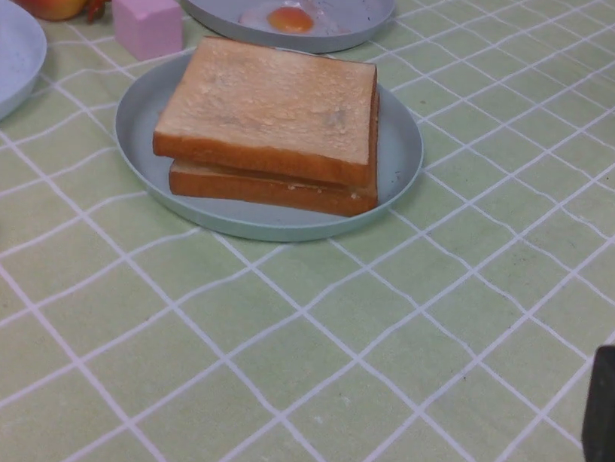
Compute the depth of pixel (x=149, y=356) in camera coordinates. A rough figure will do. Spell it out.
thirty-one centimetres

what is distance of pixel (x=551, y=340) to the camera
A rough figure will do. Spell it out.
thirty-four centimetres

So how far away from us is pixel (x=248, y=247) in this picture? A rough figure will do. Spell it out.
thirty-seven centimetres

